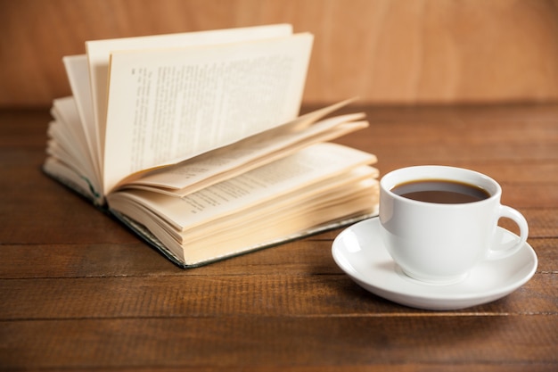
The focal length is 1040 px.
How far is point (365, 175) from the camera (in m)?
0.880
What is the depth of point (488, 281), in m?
0.738
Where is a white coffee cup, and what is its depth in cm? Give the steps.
Pixel: (444, 226)
Edges: (380, 219), (526, 235)
Size in pixels = sqrt((526 - 380)^2 + (235 - 219)^2) = 147 px
Physical size ≈ 10.2 cm
Distance from the camera = focal length * physical size / size in pixels = 1040 * 10.2 / 147 = 72.2 cm
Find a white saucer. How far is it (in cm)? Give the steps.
Pixel: (421, 294)
Edges: (333, 259), (526, 282)
Size in pixels = sqrt((526 - 333)^2 + (282 - 259)^2) = 194 px
Physical size ≈ 13.8 cm
Distance from the camera = focal length * physical size / size in pixels = 1040 * 13.8 / 194 = 74.0 cm
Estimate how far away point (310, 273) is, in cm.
78.3
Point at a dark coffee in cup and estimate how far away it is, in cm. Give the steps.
Pixel: (440, 191)
Edges: (391, 189), (489, 194)
Size in pixels = sqrt((489 - 391)^2 + (194 - 189)^2) = 98 px
Physical size ≈ 7.1 cm
Distance from the camera = focal length * physical size / size in pixels = 1040 * 7.1 / 98 = 75.3 cm
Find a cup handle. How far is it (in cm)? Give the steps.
Pixel: (522, 233)
Edges: (504, 257), (517, 210)
Size in pixels = sqrt((517 - 504)^2 + (257 - 210)^2) = 49 px
Physical size ≈ 3.4 cm
Distance from the camera = focal length * physical size / size in pixels = 1040 * 3.4 / 49 = 72.2 cm
